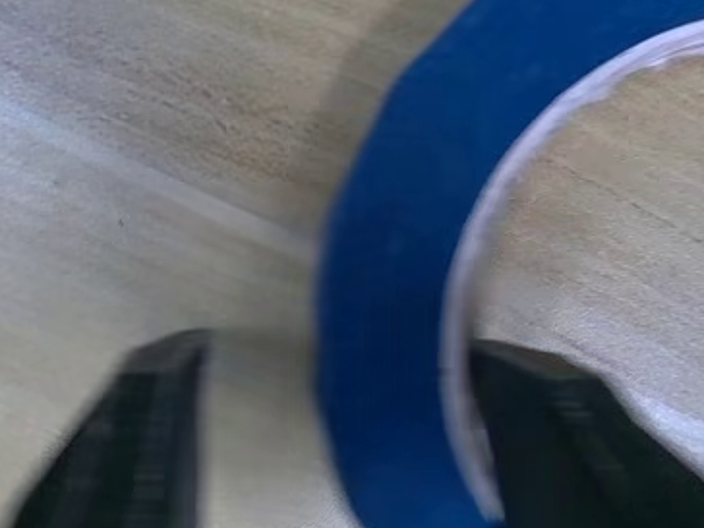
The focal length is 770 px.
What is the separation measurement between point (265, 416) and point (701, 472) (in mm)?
61

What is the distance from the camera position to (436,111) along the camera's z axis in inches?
3.98

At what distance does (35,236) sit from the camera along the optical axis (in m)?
0.11

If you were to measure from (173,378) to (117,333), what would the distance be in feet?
0.11

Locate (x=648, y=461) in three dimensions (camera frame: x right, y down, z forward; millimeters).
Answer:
(28, 19, 75)

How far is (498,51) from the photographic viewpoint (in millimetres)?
102

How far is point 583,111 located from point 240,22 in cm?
5.0

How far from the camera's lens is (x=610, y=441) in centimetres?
7.6

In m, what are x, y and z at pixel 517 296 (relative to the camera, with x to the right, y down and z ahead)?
(0.023, 0.005, 0.112)

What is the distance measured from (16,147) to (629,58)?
0.09 m

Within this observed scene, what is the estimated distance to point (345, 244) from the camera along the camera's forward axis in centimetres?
10.2

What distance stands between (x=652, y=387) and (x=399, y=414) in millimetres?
46

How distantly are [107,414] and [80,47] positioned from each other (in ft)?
0.19

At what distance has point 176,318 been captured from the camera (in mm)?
113

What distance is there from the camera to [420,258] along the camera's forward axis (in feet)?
0.33

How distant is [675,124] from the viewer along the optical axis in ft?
0.37

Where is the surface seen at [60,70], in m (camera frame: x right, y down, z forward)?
(-0.042, -0.028, 0.107)

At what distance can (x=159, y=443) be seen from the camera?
0.231ft
